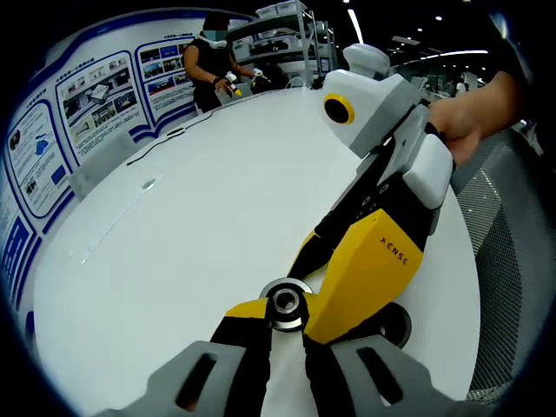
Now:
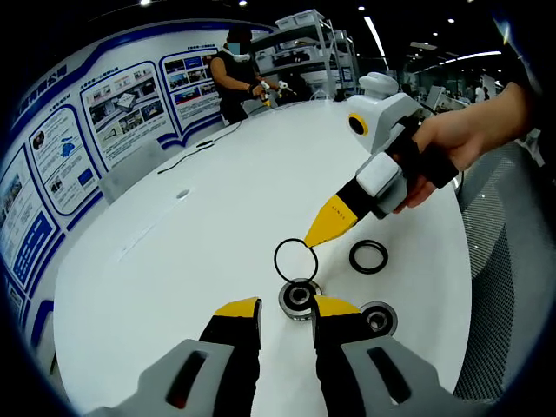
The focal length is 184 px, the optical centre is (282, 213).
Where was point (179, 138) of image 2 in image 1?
[151, 130]
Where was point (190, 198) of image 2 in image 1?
[156, 188]
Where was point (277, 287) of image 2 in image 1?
[257, 293]
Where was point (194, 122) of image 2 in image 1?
[167, 113]
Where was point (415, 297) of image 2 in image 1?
[425, 295]
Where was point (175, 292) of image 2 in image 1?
[138, 301]
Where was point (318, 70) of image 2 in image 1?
[296, 60]
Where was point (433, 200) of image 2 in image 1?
hidden
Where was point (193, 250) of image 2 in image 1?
[156, 249]
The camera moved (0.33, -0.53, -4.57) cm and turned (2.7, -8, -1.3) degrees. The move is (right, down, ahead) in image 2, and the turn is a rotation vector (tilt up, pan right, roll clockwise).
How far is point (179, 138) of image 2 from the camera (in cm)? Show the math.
In image 1: (151, 130)
Lens distortion: too large to triangulate
Depth by eye ≈ 188.1 cm
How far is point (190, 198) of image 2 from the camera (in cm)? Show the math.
In image 1: (156, 188)
Lens distortion: too large to triangulate
Depth by eye ≈ 40.6 cm
